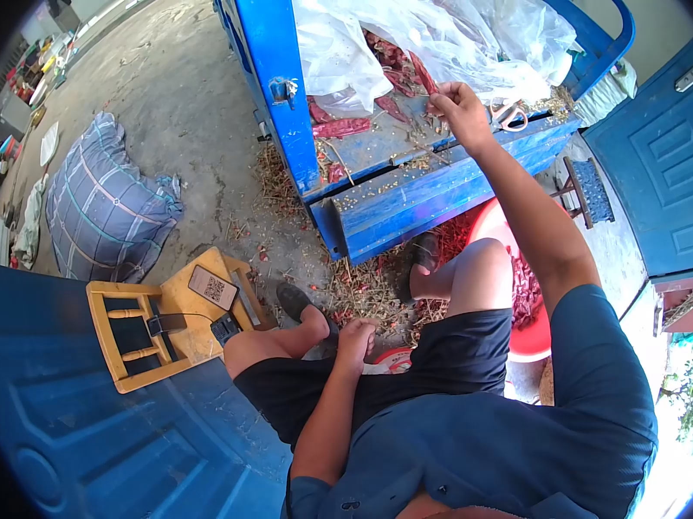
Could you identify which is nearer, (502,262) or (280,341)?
(502,262)

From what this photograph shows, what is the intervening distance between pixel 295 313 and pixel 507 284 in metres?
0.671

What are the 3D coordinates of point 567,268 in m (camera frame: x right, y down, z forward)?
(0.282, 0.013, 0.253)

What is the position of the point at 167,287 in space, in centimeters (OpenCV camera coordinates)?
(-55.1, 8.7, 68.0)

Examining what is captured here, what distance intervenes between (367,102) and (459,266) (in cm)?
40.9

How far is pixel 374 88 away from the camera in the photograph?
0.329 meters

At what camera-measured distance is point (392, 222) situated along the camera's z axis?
22.43 inches

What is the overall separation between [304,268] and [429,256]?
1.541ft

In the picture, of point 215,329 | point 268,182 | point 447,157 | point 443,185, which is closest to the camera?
point 447,157

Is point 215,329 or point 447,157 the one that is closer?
point 447,157

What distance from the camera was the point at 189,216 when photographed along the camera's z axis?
1.036 m

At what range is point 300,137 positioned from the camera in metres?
0.279

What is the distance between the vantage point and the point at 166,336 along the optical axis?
0.631 meters

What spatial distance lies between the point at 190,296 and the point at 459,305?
0.711m

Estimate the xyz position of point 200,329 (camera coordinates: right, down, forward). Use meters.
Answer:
(-0.423, 0.201, 0.666)

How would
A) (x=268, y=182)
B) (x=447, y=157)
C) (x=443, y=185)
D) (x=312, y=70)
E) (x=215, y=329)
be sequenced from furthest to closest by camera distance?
1. (x=268, y=182)
2. (x=215, y=329)
3. (x=443, y=185)
4. (x=447, y=157)
5. (x=312, y=70)

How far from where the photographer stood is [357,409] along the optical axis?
0.479m

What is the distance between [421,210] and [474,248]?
0.154 m

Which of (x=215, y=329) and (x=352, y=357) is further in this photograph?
(x=215, y=329)

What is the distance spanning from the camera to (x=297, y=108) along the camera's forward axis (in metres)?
0.236

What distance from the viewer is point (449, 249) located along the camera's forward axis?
100.1 cm

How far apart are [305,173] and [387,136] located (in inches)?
7.56

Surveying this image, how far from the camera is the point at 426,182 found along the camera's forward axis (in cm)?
47.6
